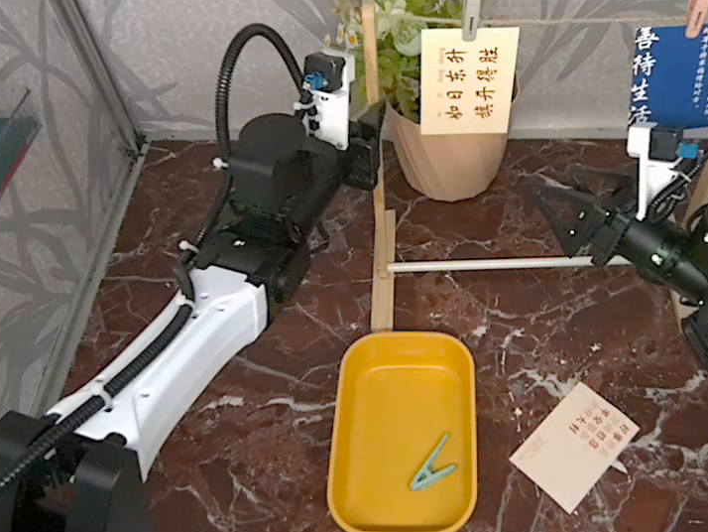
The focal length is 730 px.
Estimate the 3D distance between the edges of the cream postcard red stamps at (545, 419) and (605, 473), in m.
0.09
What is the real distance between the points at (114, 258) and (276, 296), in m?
0.58
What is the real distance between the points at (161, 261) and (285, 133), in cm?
55.8
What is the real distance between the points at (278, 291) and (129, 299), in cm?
52.1
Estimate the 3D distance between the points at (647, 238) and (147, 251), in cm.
74.0
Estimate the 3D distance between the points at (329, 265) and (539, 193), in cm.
44.0
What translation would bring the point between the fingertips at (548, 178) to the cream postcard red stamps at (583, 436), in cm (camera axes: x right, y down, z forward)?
6.0, 31.4, 12.7
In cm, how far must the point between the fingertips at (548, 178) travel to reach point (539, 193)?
4.5
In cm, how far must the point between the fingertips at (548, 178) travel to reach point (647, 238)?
12.2
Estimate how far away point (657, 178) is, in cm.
69.9
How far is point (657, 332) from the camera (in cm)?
99.7
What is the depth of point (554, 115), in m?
1.24
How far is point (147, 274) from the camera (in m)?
1.05
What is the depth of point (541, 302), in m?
1.03
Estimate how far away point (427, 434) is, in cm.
89.1
